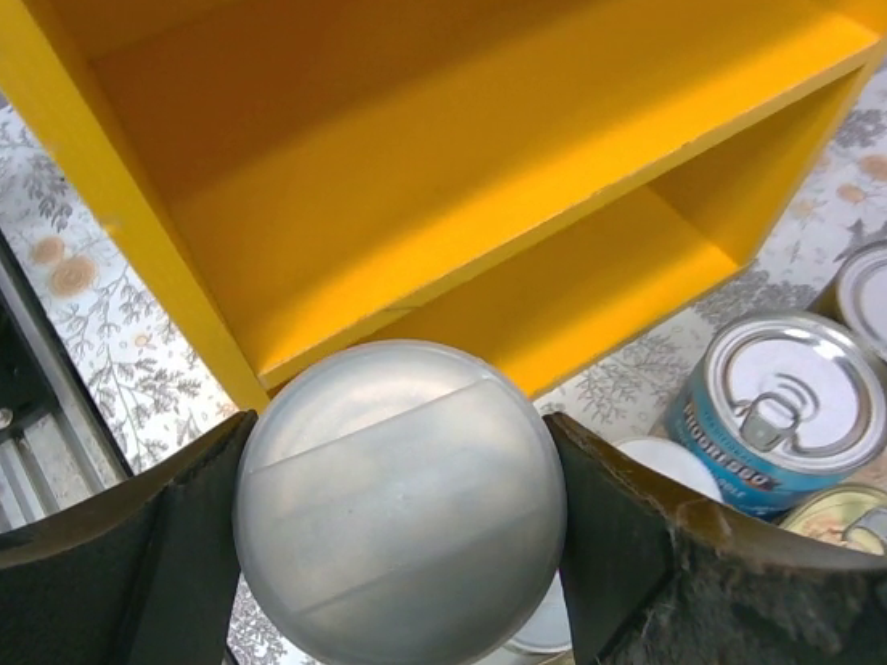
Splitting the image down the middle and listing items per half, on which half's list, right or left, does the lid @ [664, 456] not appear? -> left
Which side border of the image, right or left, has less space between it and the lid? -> right
